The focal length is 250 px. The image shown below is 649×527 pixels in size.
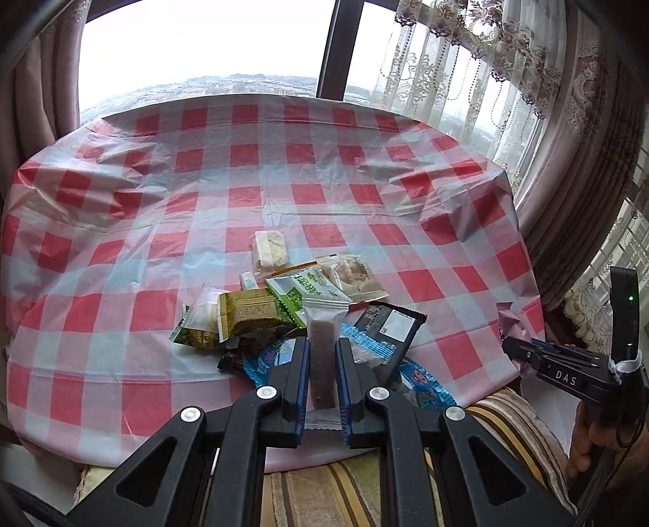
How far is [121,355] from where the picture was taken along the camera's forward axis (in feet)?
0.614

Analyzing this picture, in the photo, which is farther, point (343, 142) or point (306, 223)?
point (343, 142)

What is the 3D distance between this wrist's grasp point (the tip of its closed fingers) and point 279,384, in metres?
0.048

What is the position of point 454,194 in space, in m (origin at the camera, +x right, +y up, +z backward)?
(0.252, 0.161, -0.400)

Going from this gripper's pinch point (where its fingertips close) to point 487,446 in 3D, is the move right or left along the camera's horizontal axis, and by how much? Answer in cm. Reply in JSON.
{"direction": "right", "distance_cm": 4.7}

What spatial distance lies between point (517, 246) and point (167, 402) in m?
0.543

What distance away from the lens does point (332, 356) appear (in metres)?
0.117

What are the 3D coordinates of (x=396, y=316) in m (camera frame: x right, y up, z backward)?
(0.076, -0.036, -0.238)

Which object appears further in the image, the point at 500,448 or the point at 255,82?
the point at 255,82

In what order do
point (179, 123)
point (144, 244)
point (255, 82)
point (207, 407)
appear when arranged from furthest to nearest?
point (255, 82) → point (179, 123) → point (144, 244) → point (207, 407)

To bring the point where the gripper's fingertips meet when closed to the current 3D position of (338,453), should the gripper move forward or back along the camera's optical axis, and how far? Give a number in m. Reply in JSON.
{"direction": "forward", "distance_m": 0.039}

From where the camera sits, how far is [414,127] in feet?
1.705

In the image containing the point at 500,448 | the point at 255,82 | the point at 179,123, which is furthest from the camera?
the point at 255,82

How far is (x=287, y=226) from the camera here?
1.190 feet

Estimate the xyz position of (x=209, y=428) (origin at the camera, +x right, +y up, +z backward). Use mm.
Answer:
(-34, -46, -62)

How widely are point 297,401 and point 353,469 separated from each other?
0.421 feet

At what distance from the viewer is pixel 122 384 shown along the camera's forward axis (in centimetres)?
16.9

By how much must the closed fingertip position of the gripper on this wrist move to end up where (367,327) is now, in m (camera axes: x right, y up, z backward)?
(0.045, -0.009, -0.099)

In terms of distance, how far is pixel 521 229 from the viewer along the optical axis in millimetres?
877

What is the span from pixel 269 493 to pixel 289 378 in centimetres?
11.6

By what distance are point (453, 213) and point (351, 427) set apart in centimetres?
44.4

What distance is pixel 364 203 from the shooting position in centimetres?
44.0

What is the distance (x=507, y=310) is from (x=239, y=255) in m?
0.323

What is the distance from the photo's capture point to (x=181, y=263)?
282 mm

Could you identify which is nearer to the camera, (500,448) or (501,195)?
(500,448)

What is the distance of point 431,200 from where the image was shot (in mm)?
430

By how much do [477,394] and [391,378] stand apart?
0.436 feet
